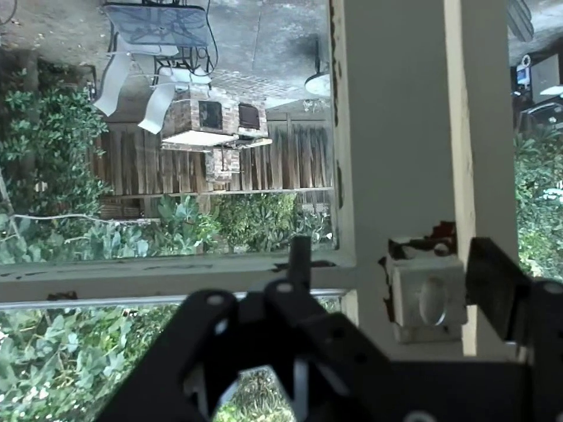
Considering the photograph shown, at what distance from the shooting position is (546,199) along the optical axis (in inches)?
91.26

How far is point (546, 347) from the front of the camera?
8.6 centimetres

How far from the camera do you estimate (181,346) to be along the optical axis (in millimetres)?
98

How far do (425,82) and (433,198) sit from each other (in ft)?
0.174

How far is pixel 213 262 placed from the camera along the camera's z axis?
8.76 inches

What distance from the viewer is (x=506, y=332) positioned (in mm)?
129

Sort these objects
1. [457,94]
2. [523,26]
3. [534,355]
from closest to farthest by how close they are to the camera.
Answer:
[534,355] < [457,94] < [523,26]

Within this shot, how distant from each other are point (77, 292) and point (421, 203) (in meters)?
0.165

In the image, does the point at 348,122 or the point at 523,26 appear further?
the point at 523,26

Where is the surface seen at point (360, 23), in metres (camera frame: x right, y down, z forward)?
(0.036, -0.086, 0.196)

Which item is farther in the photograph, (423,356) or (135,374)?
(423,356)

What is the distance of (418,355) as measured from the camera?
0.192m

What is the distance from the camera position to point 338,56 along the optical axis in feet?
0.683

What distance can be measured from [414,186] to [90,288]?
0.158 m

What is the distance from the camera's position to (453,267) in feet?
0.588

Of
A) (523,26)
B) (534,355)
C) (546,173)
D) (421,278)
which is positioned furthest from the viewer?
(523,26)

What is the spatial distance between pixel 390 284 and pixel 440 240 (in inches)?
1.19

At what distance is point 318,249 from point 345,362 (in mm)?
134

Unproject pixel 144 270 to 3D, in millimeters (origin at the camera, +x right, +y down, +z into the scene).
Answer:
(-66, 29, 215)

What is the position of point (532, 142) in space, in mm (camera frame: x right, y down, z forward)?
(1250, -340, 2063)

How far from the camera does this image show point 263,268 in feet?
0.665

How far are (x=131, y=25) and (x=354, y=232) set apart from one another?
12.755 feet

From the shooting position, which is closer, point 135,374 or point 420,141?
point 135,374
